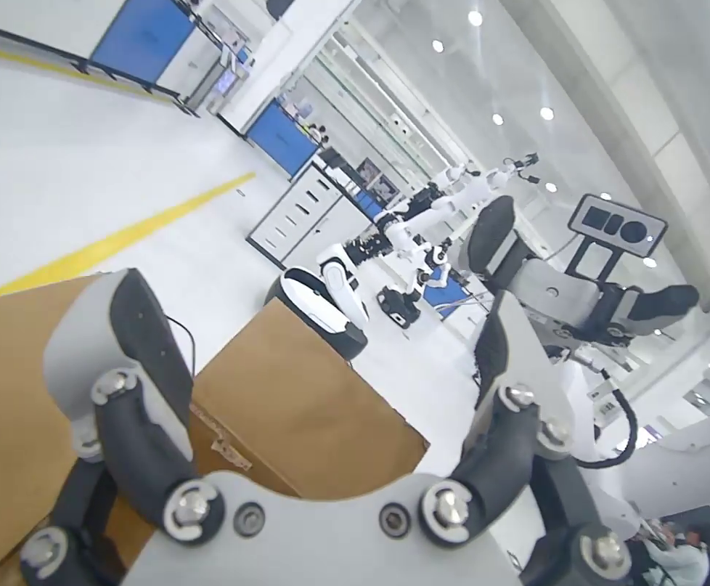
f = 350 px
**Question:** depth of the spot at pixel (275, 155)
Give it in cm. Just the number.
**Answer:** 666

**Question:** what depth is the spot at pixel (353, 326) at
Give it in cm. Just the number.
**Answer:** 225

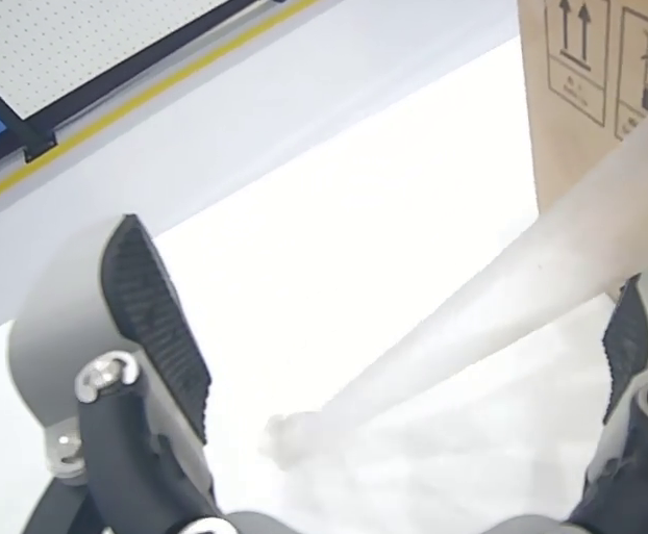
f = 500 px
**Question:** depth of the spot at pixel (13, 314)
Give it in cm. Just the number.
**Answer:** 145

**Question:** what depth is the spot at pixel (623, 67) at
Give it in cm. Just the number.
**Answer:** 14

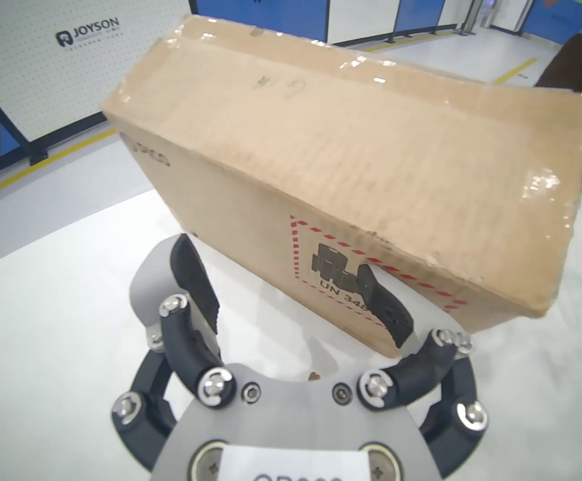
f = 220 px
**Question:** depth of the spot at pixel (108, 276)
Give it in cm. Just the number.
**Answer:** 26

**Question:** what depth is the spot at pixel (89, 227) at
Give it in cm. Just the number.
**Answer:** 30

